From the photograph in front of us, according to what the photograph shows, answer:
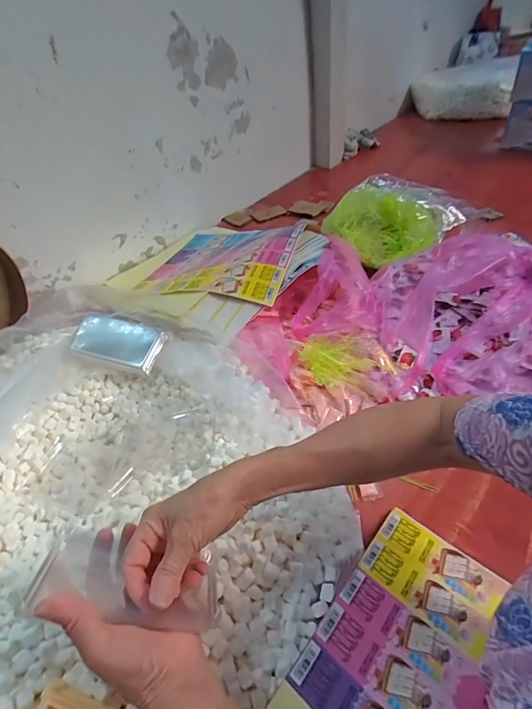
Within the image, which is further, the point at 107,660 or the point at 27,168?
the point at 27,168

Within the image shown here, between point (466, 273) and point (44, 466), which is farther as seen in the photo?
point (466, 273)

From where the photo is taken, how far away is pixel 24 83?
0.65 meters

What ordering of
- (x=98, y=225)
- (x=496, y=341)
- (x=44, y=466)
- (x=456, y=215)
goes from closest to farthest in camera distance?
1. (x=44, y=466)
2. (x=496, y=341)
3. (x=456, y=215)
4. (x=98, y=225)

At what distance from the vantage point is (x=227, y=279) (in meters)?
0.68

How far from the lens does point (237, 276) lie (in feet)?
2.23

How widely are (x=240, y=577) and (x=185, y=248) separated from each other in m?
0.79

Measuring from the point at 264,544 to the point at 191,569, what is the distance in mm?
103

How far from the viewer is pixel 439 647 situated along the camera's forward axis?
355 mm

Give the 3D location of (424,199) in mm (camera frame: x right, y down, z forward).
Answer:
(285, -279, 689)

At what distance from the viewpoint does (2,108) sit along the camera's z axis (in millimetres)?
637

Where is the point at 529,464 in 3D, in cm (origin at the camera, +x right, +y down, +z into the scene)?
(18.6, 7.8, 27.1)

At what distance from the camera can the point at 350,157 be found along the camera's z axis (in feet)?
4.54

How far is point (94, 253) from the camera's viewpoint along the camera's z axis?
846 millimetres

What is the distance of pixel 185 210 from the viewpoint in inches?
39.16

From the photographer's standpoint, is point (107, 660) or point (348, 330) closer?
point (107, 660)

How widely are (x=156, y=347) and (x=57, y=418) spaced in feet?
0.58

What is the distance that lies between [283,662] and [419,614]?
0.14 meters

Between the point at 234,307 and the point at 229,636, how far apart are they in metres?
0.45

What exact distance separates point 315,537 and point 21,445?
40.4 cm

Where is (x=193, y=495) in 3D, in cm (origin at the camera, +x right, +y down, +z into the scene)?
(-5.9, 11.5, 31.4)

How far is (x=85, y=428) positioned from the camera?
0.56 meters

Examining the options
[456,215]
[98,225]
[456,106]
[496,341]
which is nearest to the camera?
[496,341]
